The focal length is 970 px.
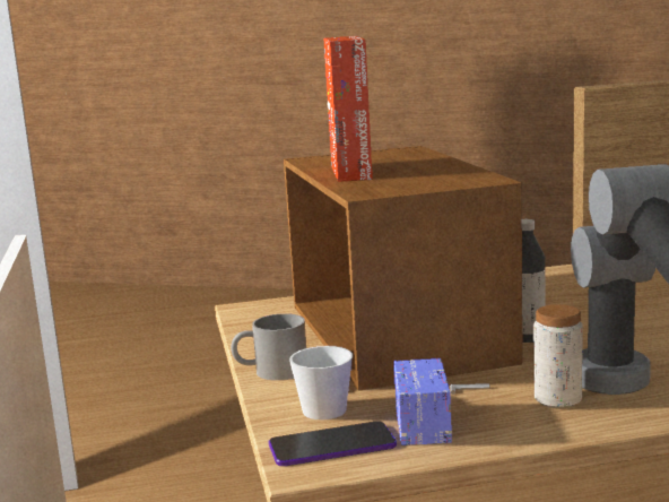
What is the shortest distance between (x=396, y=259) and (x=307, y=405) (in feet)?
0.82

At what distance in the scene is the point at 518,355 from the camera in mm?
1512

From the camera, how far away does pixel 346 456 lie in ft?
4.09

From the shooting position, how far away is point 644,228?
1242mm

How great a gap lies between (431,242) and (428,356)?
17.9 centimetres

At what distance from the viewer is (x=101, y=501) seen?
102.21 inches

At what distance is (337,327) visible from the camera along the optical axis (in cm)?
171.3

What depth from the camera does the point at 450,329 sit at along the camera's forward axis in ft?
4.83

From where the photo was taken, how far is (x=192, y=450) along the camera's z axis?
2.86 m

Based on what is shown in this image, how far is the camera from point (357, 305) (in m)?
1.42

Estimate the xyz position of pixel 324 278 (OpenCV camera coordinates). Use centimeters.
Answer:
(-1.8, 5.3, 186.6)

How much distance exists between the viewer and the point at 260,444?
129.6 centimetres

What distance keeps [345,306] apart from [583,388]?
0.55m

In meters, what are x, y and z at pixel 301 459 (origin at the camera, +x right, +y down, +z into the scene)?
(-0.043, 0.266, 1.231)

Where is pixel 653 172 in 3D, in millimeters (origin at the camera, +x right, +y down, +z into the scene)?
(420, -103, 1269)

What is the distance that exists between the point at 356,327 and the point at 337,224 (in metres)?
0.45
